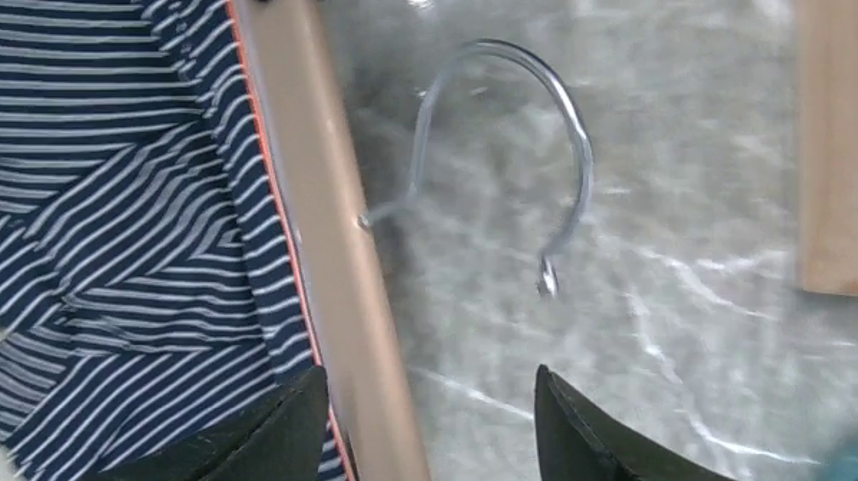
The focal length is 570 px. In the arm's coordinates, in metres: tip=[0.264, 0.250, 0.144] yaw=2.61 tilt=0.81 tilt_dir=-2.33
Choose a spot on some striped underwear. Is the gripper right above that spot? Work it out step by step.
Striped underwear: at (139, 277)
Where the gripper would land: (412, 364)
Error right in the picture: about -0.107 m
Error up in the picture: about 0.025 m
Picture right, in the arm's axes = (cos(yaw), sin(yaw)) = (cos(2.61), sin(2.61)) = (-0.862, 0.507)
Picture up, in the arm's axes = (-sin(yaw), cos(yaw)) = (-0.507, -0.862)
Move = error right * picture right + error up * picture up = -0.107 * (-0.862, 0.507) + 0.025 * (-0.507, -0.862) = (0.080, -0.076) m
Goal = tip + move = (0.264, 0.250) + (0.080, -0.076) = (0.344, 0.174) m
Distance to move = sqrt(0.080^2 + (-0.076)^2) = 0.110 m
Lined up (within 0.02 m)? 0.110 >= 0.02, so no
